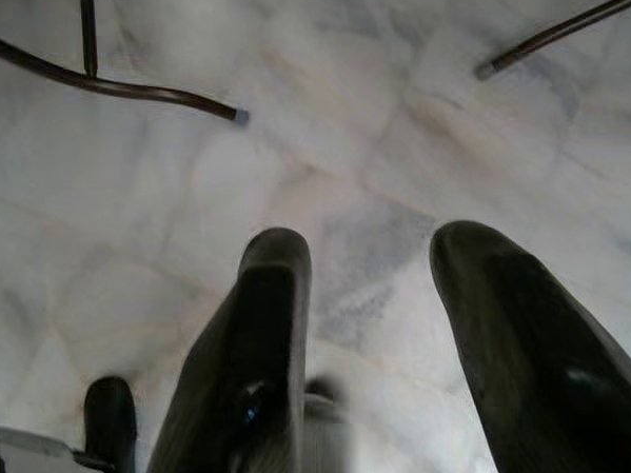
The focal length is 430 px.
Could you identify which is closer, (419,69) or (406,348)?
(406,348)

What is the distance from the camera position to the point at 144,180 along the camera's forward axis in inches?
27.34

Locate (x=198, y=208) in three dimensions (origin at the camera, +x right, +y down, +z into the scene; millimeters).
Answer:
(-188, -45, 684)

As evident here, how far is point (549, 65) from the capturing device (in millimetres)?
755

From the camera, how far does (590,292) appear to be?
26.34 inches

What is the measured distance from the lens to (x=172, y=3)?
805 mm

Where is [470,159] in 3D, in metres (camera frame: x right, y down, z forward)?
(0.259, -0.128, 0.707)

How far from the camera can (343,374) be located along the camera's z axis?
0.636 metres

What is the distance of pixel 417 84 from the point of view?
73.5 centimetres

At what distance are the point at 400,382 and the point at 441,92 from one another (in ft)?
1.602

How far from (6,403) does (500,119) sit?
0.901 meters

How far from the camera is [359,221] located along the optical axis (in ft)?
2.240

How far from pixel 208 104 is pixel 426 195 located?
37.4 centimetres

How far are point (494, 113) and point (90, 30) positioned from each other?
25.90 inches

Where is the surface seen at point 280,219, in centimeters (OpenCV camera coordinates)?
(-5.5, -2.7, 68.2)

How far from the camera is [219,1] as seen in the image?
79.9 cm

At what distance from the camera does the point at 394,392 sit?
0.631 meters

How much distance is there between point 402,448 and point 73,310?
0.538m

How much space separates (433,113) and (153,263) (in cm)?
52.6

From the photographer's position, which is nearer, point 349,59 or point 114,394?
point 114,394

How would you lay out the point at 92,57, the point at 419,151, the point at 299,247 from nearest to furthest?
the point at 299,247, the point at 92,57, the point at 419,151

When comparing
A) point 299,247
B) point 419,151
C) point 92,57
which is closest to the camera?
point 299,247

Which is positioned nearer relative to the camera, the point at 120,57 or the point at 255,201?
the point at 255,201
